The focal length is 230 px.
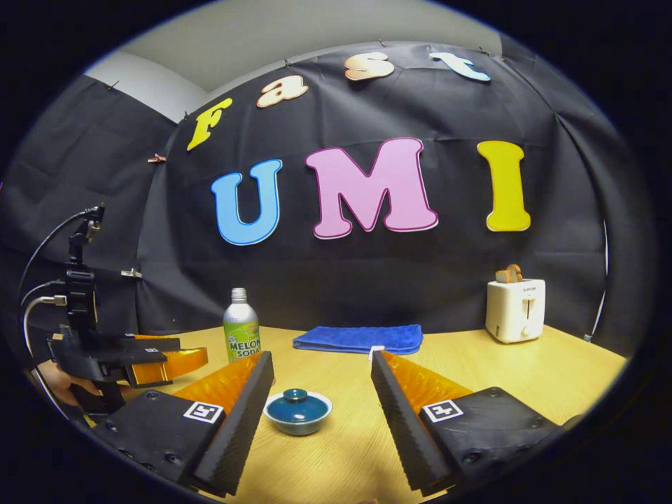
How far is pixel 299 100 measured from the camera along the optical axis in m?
0.754

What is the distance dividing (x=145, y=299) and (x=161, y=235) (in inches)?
16.08

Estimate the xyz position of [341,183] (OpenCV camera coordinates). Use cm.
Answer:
(2.1, -24.4, 68.2)

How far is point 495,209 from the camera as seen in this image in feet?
1.635

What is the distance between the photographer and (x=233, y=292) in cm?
36.4

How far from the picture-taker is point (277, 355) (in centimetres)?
51.2

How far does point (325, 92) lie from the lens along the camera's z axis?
0.708 meters

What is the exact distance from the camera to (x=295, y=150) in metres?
0.751

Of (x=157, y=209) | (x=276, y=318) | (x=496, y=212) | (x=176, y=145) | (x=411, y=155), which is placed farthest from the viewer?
(x=176, y=145)

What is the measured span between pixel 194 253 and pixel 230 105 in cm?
97.5

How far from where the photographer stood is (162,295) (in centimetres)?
89.8

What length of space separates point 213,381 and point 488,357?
0.498 metres

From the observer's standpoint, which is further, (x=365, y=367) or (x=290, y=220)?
(x=290, y=220)

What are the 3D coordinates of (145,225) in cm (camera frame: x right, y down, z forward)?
(-106.7, -18.5, 92.6)

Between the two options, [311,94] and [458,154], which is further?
[311,94]

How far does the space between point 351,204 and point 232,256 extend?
53.2cm

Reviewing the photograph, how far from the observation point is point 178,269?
97.7 centimetres
